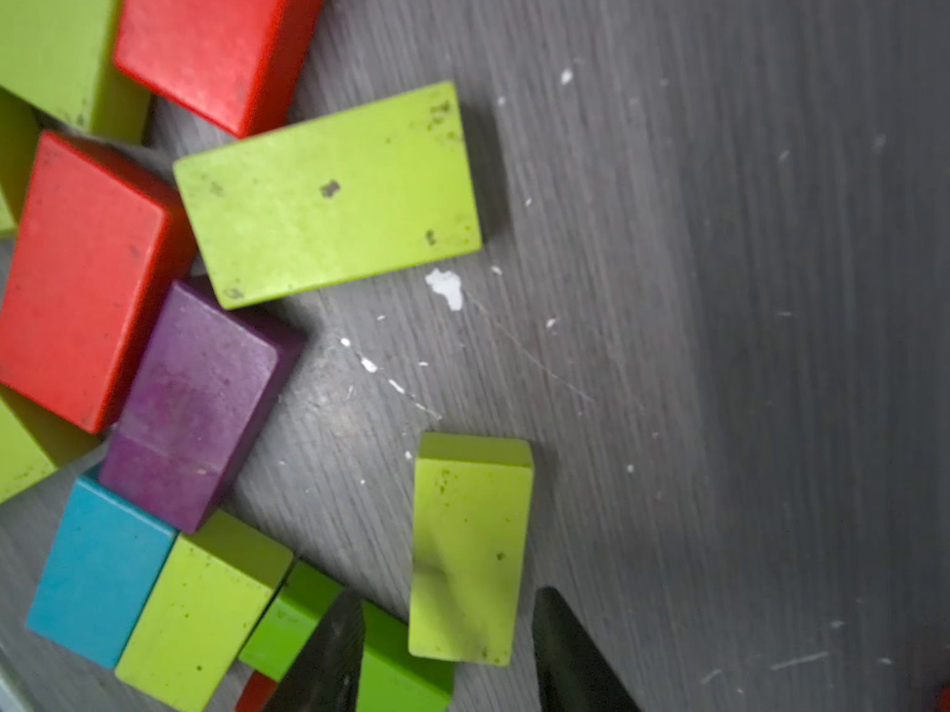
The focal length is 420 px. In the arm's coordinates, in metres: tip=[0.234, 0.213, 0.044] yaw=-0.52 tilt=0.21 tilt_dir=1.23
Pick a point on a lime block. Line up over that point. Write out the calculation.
Lime block: pixel (470, 523)
Where the gripper would land: (460, 558)
Gap right in the picture ≈ 0.002 m
Gap up in the picture ≈ 0.010 m
Picture right, in the arm's axes = (cos(yaw), sin(yaw)) = (cos(-0.52), sin(-0.52)) = (0.868, -0.497)
Picture up, in the arm's axes = (-sin(yaw), cos(yaw)) = (0.497, 0.868)
Move = gap right × picture right + gap up × picture up = 0.002 × (0.868, -0.497) + 0.010 × (0.497, 0.868) = (0.007, 0.008) m
Target = tip + move = (0.234, 0.213) + (0.007, 0.008) = (0.241, 0.221) m
Length of the move = √(0.007² + 0.008²) = 0.011 m
Already lined up (within 0.02 m)? 0.011 < 0.02, so yes
